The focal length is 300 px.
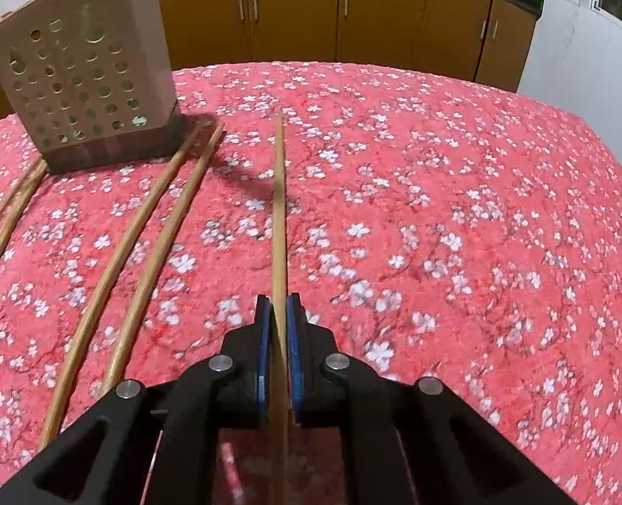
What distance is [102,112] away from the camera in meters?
0.15

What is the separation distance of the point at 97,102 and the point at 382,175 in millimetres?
197

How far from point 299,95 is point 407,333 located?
21.9cm

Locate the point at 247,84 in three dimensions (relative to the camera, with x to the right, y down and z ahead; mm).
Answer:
(-58, -162, 254)

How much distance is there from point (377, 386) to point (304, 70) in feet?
1.01

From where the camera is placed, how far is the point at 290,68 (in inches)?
11.03

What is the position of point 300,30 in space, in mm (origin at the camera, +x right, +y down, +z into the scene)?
(-21, -929, 1016)

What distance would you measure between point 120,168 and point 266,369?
0.613 feet

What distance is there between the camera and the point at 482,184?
0.622 feet

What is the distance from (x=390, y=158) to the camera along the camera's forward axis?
19.8 cm

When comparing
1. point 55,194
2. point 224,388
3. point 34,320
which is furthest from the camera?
point 55,194

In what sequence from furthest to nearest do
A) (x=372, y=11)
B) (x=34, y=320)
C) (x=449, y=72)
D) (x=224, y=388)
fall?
(x=449, y=72) → (x=372, y=11) → (x=34, y=320) → (x=224, y=388)

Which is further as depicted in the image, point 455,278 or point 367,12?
point 367,12

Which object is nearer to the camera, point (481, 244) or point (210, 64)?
point (481, 244)

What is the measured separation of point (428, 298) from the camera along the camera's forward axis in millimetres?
138

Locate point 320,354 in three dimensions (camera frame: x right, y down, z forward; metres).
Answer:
(0.003, 0.031, 0.089)

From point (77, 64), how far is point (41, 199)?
112mm

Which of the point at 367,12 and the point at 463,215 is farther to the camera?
the point at 367,12

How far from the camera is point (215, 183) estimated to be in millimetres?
175

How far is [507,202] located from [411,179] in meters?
0.08

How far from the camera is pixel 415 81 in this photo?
28.7cm

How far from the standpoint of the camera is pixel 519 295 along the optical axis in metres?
0.14

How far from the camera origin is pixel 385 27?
40.50 inches
